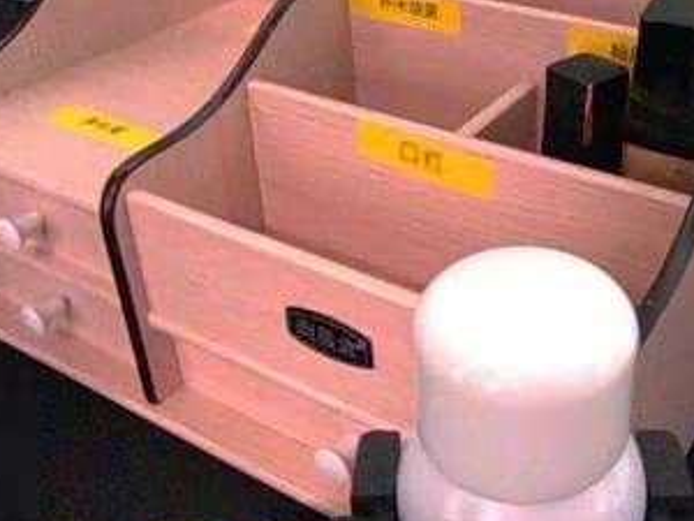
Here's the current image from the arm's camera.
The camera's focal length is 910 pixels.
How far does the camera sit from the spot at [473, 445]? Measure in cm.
12.8 cm

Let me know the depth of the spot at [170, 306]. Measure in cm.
30.5 cm

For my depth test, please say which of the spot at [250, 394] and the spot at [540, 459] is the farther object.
the spot at [250, 394]

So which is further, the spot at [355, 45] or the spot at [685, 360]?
the spot at [355, 45]

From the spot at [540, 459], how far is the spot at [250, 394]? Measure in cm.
19.4 cm

